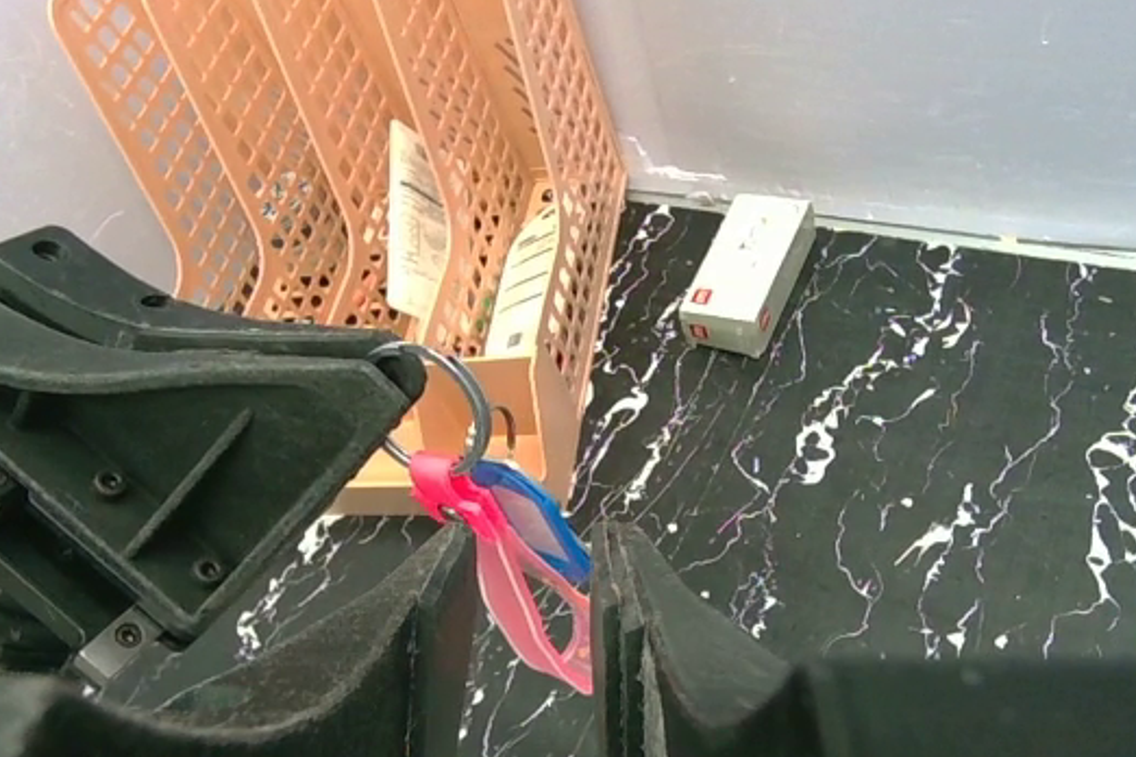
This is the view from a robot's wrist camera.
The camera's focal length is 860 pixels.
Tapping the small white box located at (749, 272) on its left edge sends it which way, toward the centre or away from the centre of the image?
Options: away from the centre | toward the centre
away from the centre
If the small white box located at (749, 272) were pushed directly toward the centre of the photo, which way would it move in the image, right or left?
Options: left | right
left
